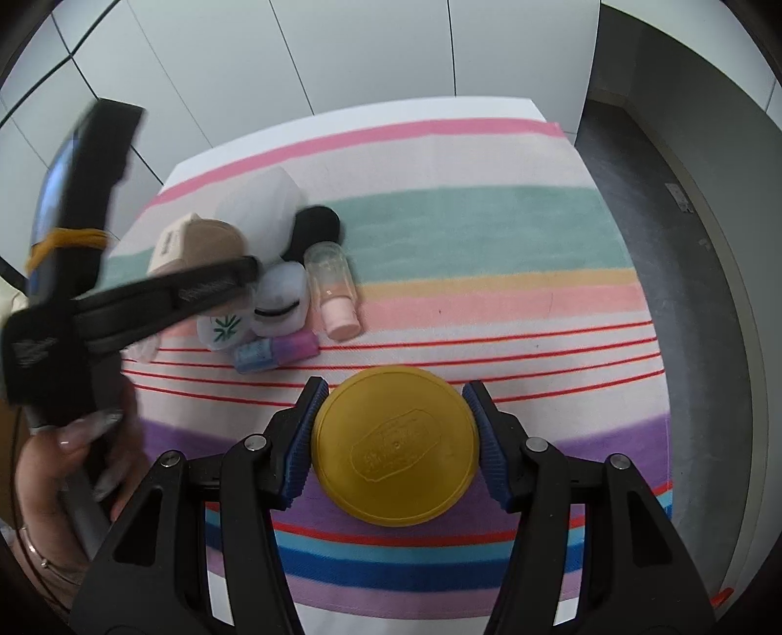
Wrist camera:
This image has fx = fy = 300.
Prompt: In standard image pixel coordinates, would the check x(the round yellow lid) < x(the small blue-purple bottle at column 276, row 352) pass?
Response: No.

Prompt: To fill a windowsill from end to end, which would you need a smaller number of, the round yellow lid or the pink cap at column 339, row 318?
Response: The round yellow lid.

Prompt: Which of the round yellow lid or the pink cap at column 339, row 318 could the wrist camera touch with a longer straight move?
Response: The pink cap.

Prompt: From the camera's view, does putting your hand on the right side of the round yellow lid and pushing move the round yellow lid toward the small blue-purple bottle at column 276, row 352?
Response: Yes.

